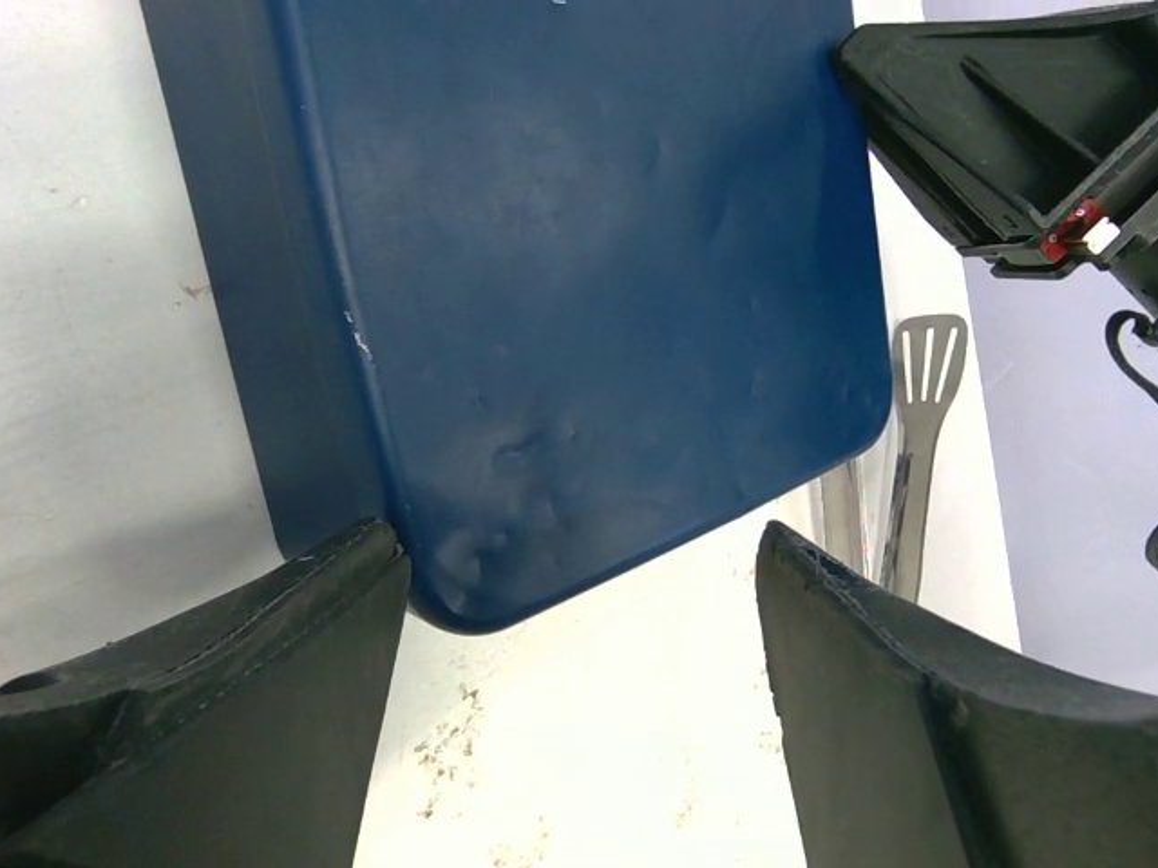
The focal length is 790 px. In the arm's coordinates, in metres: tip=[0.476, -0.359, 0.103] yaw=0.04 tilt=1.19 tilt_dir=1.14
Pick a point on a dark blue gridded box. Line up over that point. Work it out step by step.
Dark blue gridded box: pixel (532, 190)
Where the gripper would land: (506, 531)
Error right in the image ≈ 0.001 m
Error up in the image ≈ 0.072 m
Image right, in the arm's axes = (cos(yaw), sin(yaw)) = (cos(0.04), sin(0.04)) = (0.999, 0.040)
Image up, in the arm's axes = (-sin(yaw), cos(yaw)) = (-0.040, 0.999)
Move = error right × image right + error up × image up = 0.001 × (0.999, 0.040) + 0.072 × (-0.040, 0.999) = (-0.002, 0.072) m
New position = tip + move = (0.476, -0.359) + (-0.002, 0.072) = (0.474, -0.287) m
Length of the move = √((-0.002)² + 0.072²) = 0.072 m
Lined up to begin with (within 0.02 m)? 0.072 ≥ 0.02, so no
